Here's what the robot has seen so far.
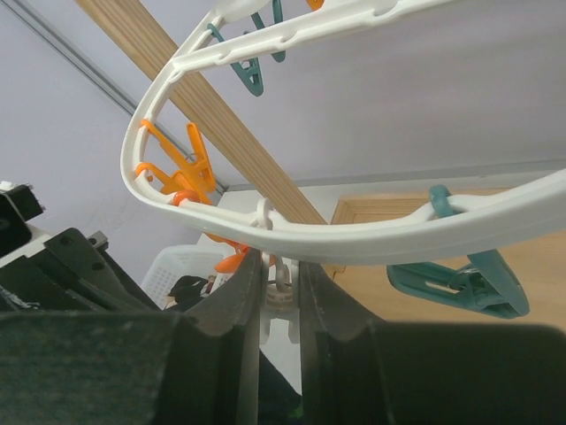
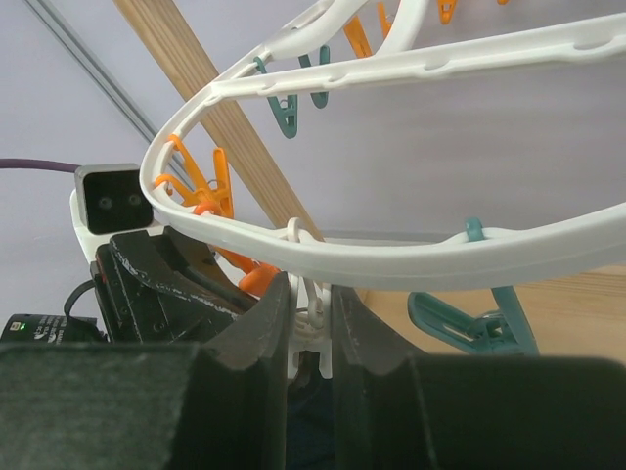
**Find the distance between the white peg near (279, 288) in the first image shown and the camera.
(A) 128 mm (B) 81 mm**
A

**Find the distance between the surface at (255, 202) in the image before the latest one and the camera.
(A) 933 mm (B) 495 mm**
A

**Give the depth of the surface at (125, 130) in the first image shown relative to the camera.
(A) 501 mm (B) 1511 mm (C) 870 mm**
C

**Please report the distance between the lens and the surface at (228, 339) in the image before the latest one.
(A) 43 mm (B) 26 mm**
A

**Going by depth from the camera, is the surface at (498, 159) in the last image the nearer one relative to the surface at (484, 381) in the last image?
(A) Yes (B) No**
B

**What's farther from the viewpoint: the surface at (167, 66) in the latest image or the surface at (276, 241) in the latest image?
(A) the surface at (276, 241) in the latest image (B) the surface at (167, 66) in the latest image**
B

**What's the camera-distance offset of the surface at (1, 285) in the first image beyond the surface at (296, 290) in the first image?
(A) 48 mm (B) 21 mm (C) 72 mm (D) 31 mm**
C

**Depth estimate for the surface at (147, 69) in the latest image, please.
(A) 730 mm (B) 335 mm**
A

